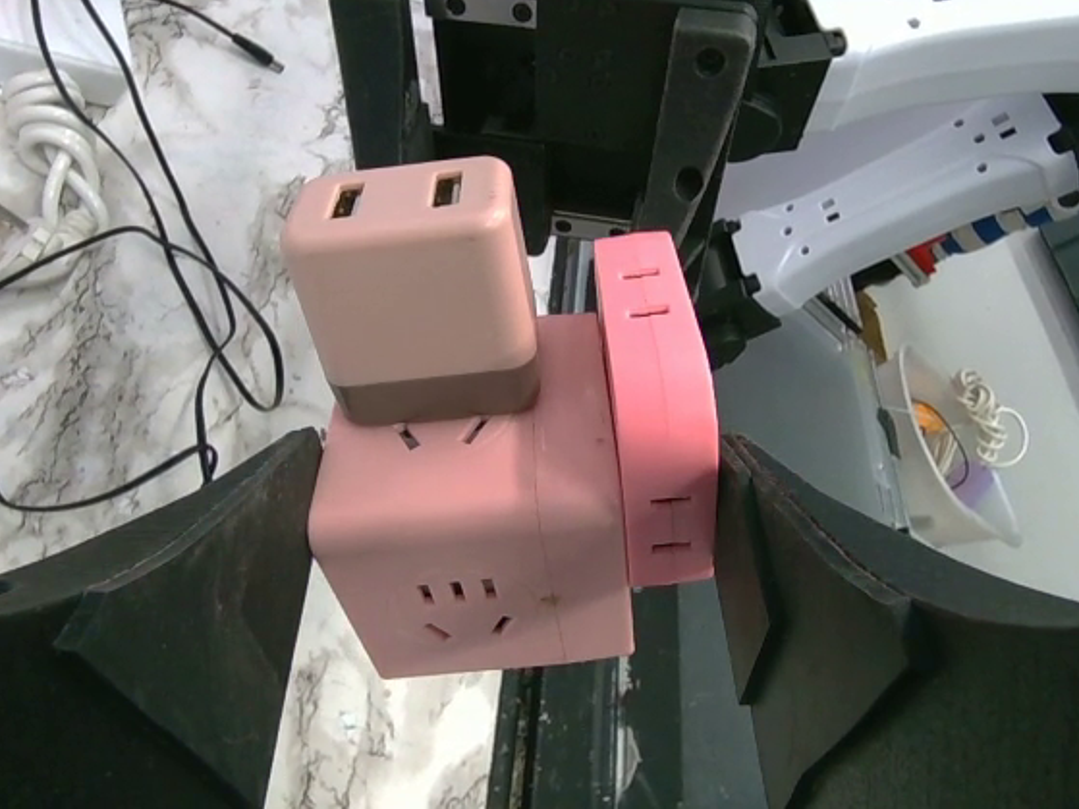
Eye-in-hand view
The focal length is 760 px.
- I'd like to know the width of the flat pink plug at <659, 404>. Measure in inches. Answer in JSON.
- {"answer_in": 0.7}
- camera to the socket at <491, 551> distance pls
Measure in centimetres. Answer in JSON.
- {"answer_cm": 13.8}
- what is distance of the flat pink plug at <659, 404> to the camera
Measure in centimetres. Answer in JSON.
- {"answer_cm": 12.3}
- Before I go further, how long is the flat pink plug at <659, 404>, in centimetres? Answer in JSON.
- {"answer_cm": 6.6}
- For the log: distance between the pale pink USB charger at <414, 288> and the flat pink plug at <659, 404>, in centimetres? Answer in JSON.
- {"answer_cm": 4.3}
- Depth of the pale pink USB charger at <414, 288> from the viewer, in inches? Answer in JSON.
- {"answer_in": 4.7}
